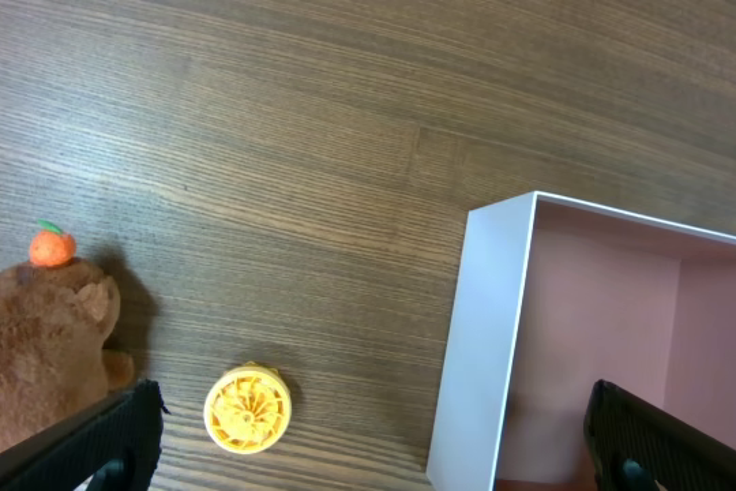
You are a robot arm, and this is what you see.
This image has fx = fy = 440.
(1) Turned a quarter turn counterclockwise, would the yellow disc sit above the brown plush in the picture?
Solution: yes
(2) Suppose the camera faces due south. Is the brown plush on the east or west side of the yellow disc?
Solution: east
